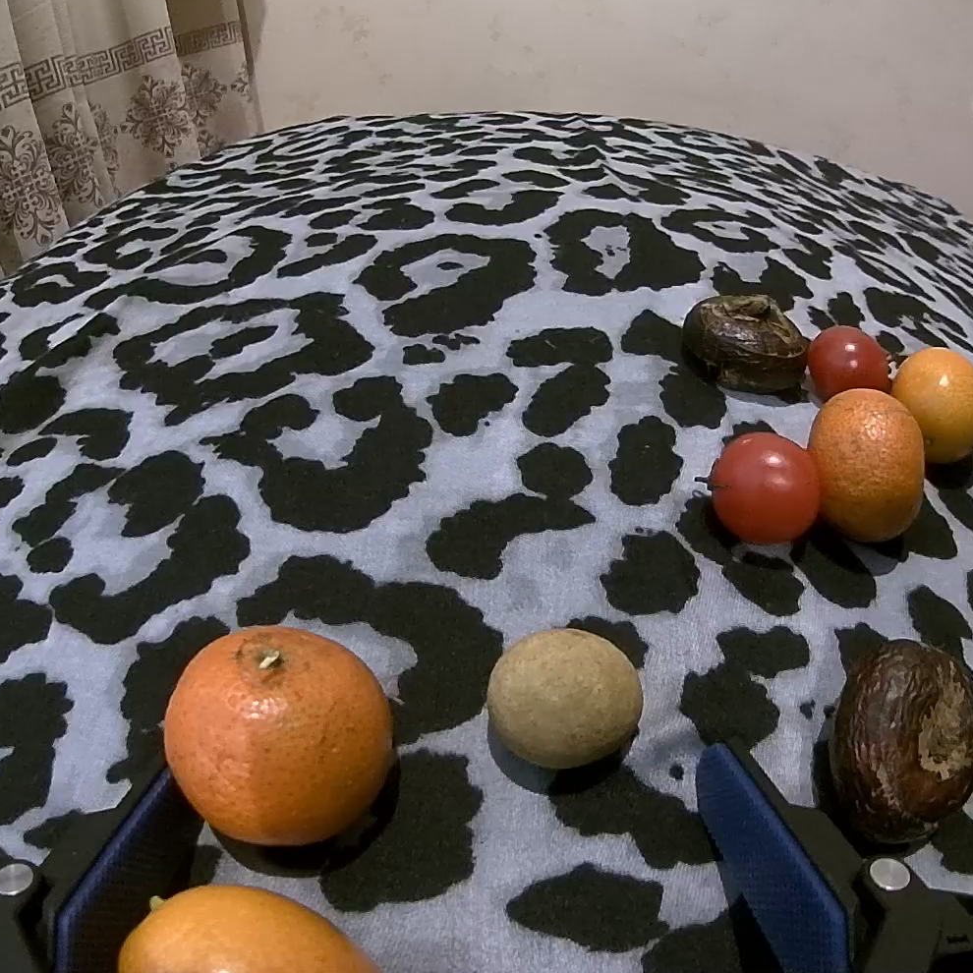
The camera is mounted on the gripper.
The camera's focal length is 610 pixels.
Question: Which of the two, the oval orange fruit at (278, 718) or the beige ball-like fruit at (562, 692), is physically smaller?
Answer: beige ball-like fruit

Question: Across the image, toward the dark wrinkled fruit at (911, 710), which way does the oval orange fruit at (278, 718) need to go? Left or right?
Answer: right

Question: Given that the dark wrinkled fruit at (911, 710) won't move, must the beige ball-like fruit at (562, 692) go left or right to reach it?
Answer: right

